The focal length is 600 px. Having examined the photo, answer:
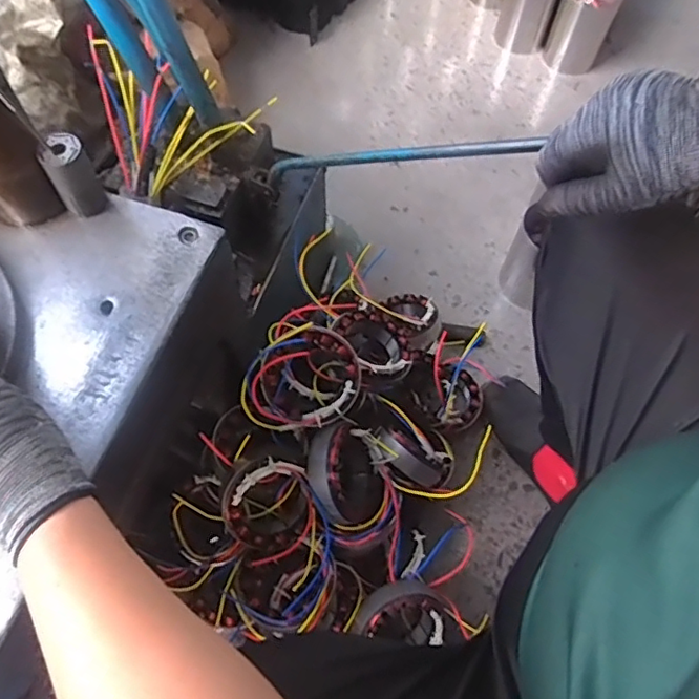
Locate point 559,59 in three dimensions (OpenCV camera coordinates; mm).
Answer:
(469, -647, 1326)

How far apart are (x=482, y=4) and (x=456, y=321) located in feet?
2.959

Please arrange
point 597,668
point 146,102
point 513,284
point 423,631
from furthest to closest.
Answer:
point 513,284 > point 423,631 > point 146,102 > point 597,668

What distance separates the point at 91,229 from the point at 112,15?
0.684 ft

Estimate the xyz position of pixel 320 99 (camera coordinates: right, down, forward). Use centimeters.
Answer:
(-6.1, -52.7, 125.3)

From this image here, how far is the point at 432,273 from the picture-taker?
3.546 ft

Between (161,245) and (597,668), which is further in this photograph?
(161,245)

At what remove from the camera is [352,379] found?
0.710m

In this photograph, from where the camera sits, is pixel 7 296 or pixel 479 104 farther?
pixel 479 104

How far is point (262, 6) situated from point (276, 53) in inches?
4.57

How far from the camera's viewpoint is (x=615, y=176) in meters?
0.407

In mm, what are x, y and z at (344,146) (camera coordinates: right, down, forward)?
(-10, -420, 1229)

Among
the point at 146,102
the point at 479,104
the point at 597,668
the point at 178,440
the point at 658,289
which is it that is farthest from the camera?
the point at 479,104

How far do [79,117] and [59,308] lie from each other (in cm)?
30.8

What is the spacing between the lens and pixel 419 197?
1.153 metres

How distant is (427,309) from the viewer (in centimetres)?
93.6

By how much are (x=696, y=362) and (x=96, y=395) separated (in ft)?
1.663

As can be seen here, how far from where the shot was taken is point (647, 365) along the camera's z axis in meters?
0.518

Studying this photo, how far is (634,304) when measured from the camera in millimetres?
510

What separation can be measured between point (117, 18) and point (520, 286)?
755mm

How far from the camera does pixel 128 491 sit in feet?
2.479

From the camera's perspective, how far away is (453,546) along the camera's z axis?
865 mm
